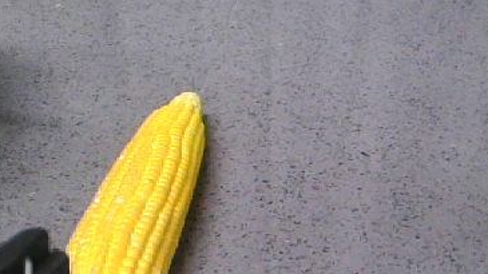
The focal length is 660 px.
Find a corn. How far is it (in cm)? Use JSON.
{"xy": [126, 238], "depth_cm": 32.0}
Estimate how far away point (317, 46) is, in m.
0.551
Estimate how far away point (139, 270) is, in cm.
31.2
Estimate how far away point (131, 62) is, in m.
0.528
